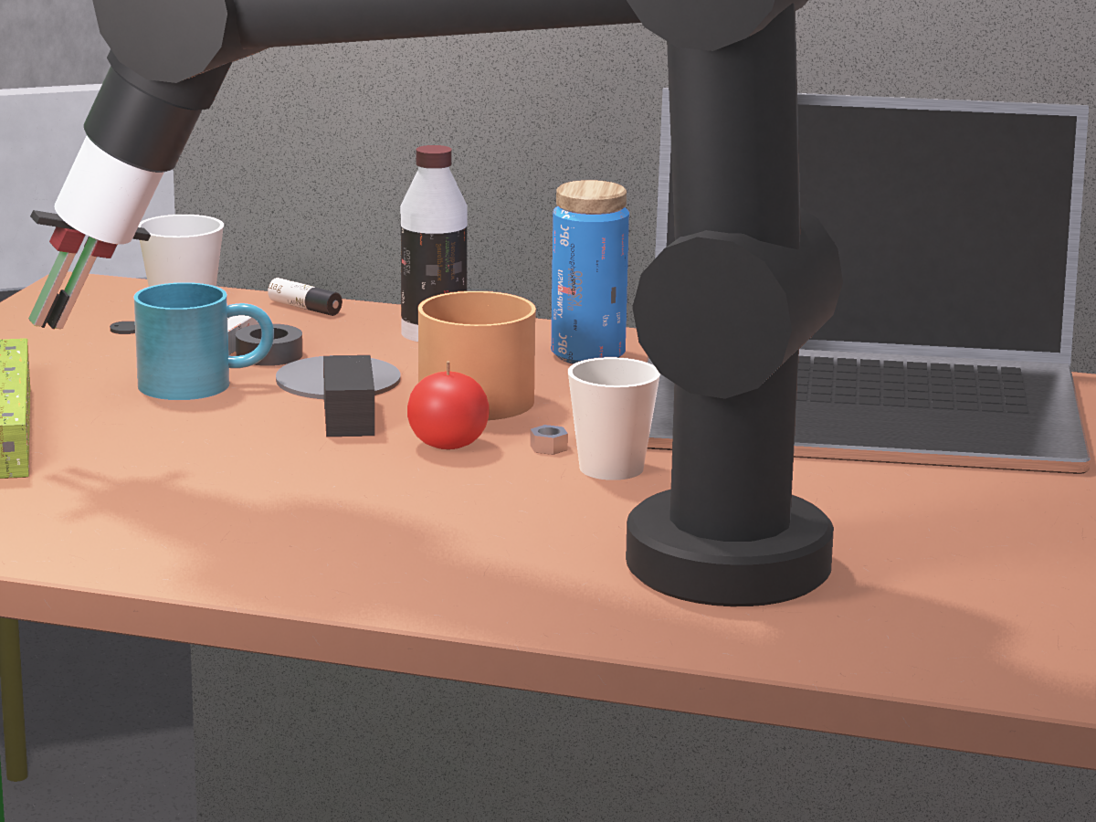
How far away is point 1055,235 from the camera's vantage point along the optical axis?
2041 millimetres

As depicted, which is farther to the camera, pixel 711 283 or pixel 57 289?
pixel 57 289

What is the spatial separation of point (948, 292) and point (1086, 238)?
329mm

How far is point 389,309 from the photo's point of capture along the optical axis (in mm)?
2211

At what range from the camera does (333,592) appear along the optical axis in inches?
63.93

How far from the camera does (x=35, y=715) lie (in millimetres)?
3528

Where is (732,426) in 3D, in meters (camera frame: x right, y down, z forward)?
(0.118, 0.010, 1.597)

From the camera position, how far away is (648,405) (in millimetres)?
1808

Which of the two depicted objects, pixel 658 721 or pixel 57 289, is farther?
pixel 658 721

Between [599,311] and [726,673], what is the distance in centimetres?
58.7

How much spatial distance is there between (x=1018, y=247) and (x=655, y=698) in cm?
67.9

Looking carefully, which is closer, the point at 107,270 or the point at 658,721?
the point at 658,721

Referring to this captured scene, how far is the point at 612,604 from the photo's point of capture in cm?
161.3

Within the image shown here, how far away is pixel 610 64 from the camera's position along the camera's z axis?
7.892ft

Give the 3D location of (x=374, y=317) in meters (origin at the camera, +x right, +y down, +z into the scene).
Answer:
(-0.152, -0.082, 2.187)

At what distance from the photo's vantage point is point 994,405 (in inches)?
76.77

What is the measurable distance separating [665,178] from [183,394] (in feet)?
1.434
